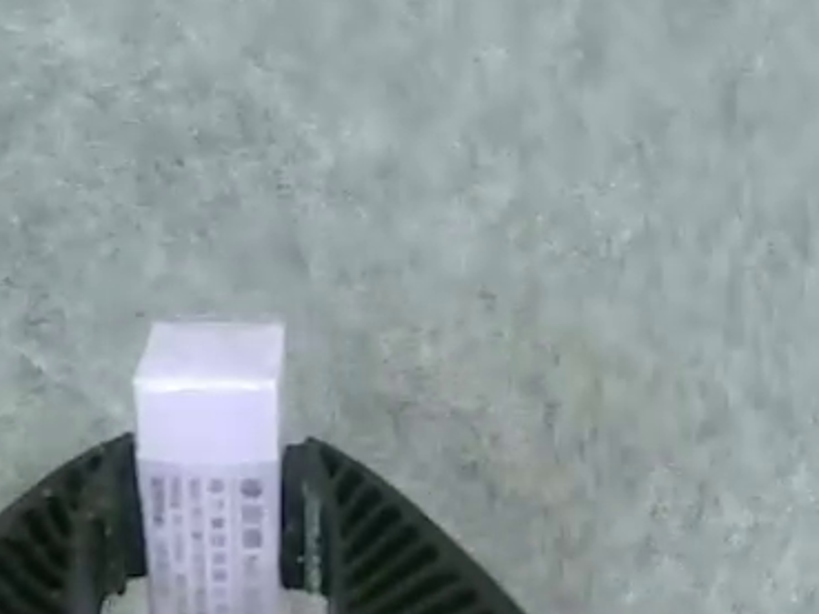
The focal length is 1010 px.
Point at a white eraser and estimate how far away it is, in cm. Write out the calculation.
Location: (214, 577)
Edge pixels: (146, 559), (277, 559)
Size in the image = 277 - 146 = 131 px
True size ≈ 1.7 cm
Distance = focal length × true size / size in the image = 1010 × 1.7 / 131 = 13.1 cm
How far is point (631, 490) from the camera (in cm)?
22.2
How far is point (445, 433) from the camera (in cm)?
20.6
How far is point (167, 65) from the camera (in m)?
0.171
